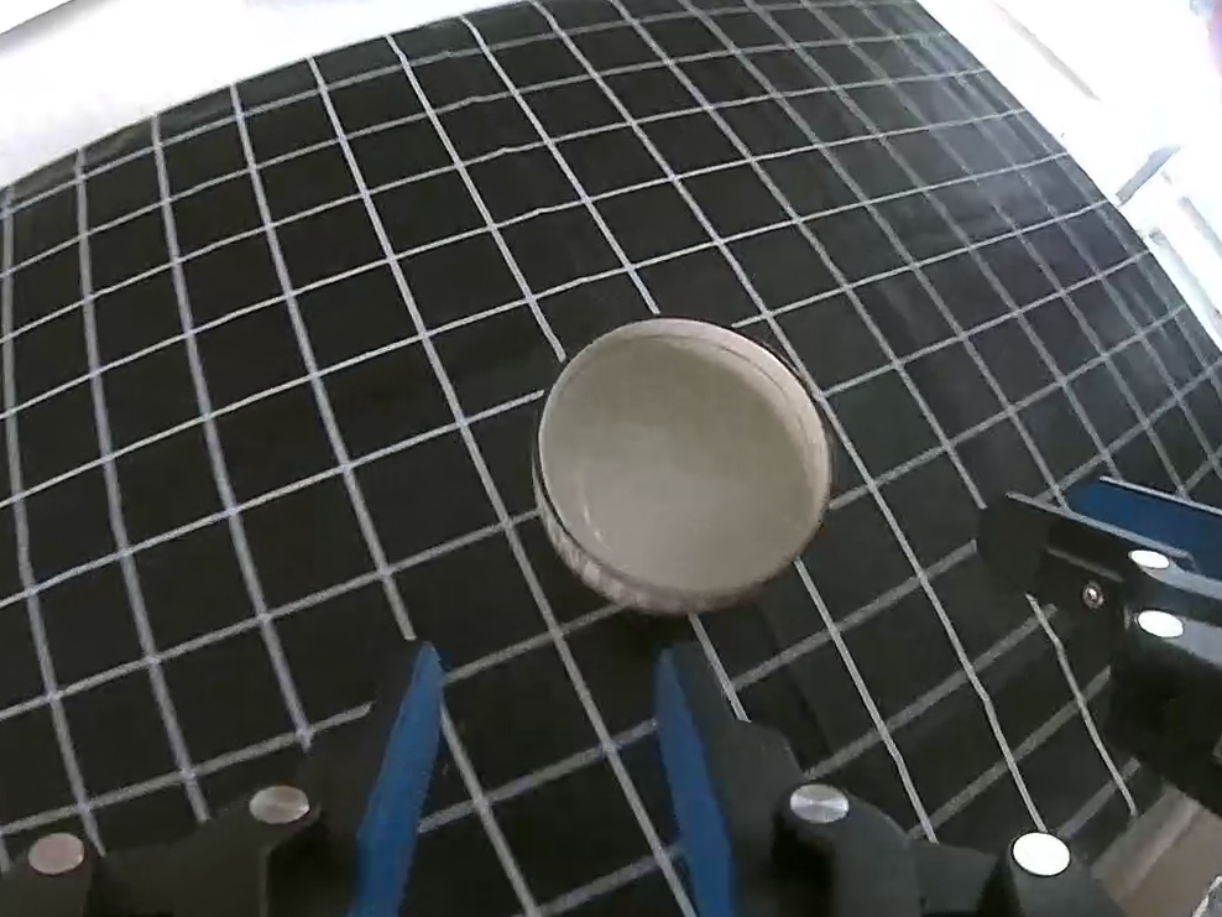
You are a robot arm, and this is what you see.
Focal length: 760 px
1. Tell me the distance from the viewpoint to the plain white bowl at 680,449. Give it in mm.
~222 millimetres
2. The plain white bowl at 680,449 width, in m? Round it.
~0.09 metres
